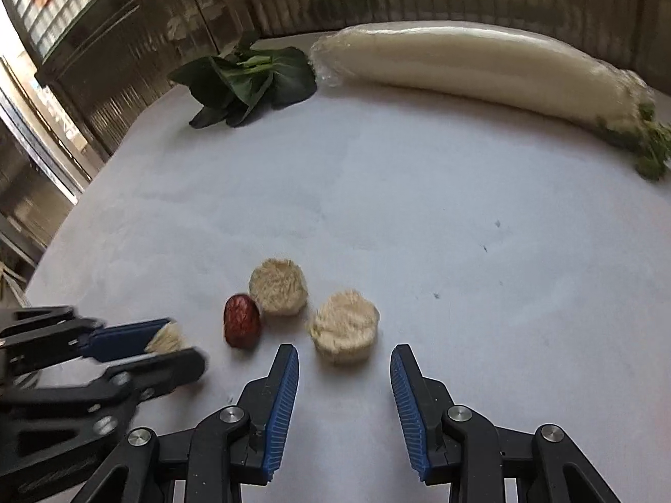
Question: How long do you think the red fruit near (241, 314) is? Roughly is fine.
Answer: roughly 3 cm

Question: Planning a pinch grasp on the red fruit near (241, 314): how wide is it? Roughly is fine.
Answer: roughly 2 cm

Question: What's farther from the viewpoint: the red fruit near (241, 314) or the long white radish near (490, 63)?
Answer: the long white radish

